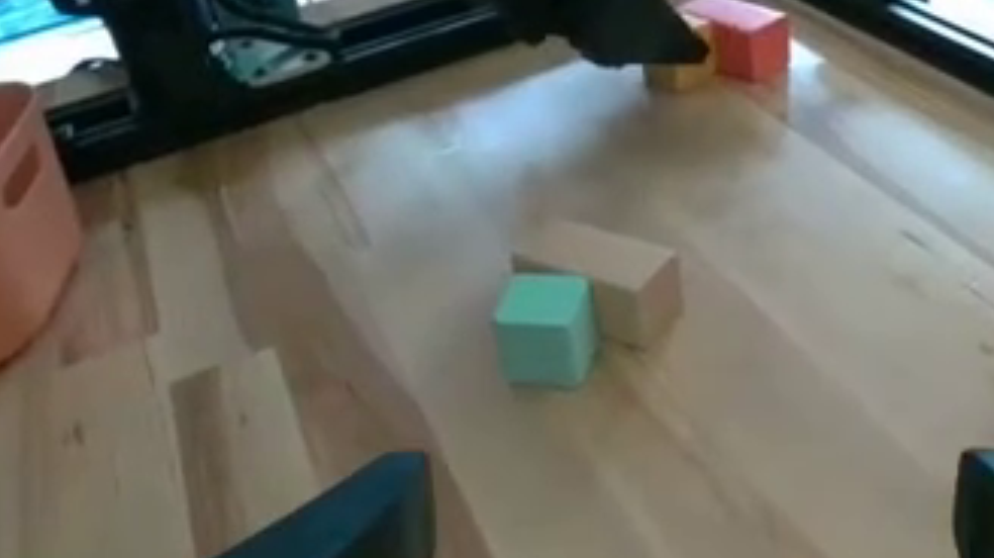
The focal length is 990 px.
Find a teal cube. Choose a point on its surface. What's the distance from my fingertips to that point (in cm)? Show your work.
Where the fingertips would meet: pixel (708, 487), depth ≈ 10.9 cm
Teal cube: pixel (543, 319), depth ≈ 35.1 cm
Ahead = object depth - fingertip depth = 35.1 - 10.9 = 24.2 cm
Right of the fingertips ≈ -3.5 cm
Down from the fingertips ≈ -1.8 cm
Total distance = √(ahead² + right² + down²) = √(24.2² + (-3.5)² + (-1.8)²) = 24.5 cm
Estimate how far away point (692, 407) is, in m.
0.349
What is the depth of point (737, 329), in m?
0.380
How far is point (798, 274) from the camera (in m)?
0.401
